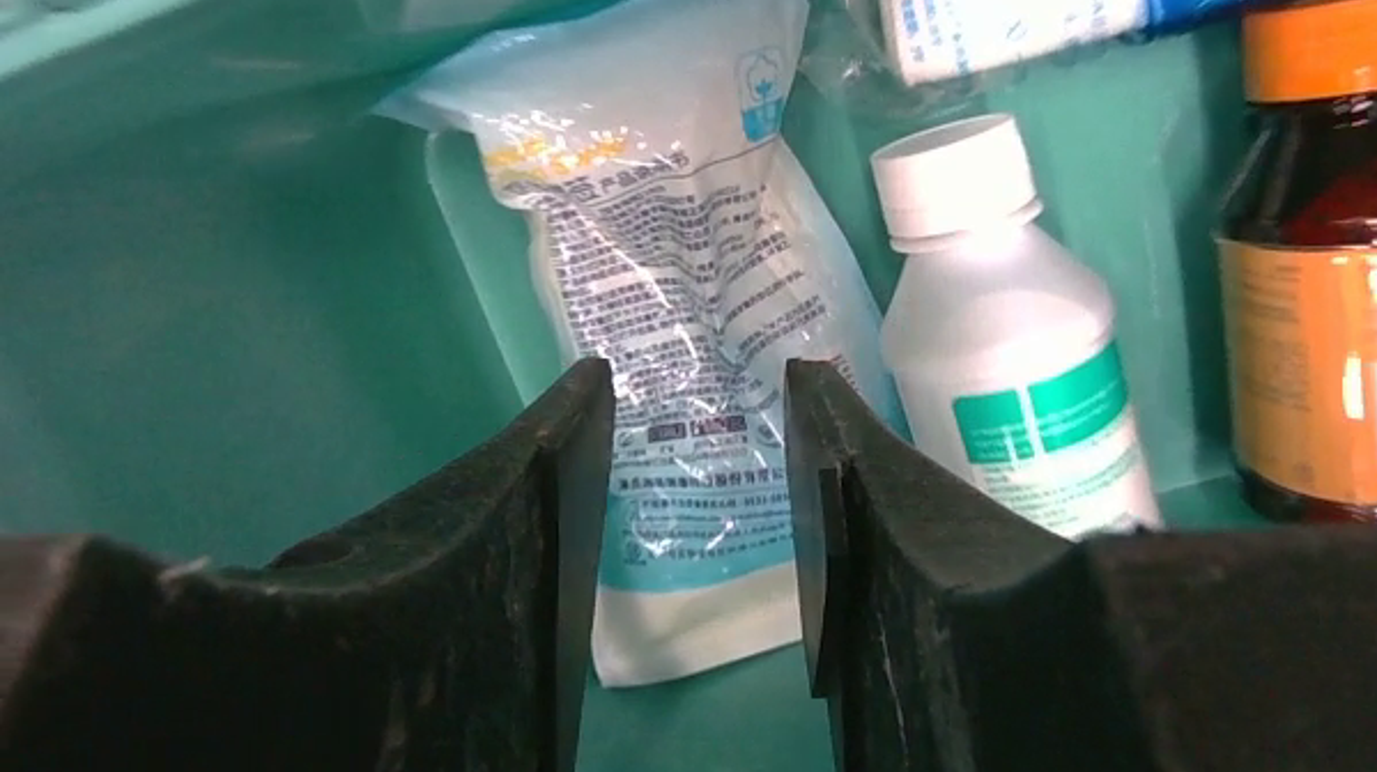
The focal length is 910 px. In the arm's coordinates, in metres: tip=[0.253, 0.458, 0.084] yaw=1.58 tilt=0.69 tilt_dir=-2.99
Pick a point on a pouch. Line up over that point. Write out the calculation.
Pouch: at (690, 235)
Going straight down, the gripper lands at: (723, 315)
Gap right in the picture ≈ -0.006 m
Gap up in the picture ≈ 0.018 m
Picture right, in the arm's axes = (cos(yaw), sin(yaw)) = (cos(1.58), sin(1.58)) = (-0.009, 1.000)
Picture up, in the arm's axes = (-sin(yaw), cos(yaw)) = (-1.000, -0.009)
Move = gap right × picture right + gap up × picture up = -0.006 × (-0.009, 1.000) + 0.018 × (-1.000, -0.009) = (-0.018, -0.006) m
New position = tip + move = (0.253, 0.458) + (-0.018, -0.006) = (0.235, 0.452) m
Length of the move = √((-0.018)² + (-0.006)²) = 0.019 m
Already lined up (within 0.02 m)? 0.019 < 0.02, so yes
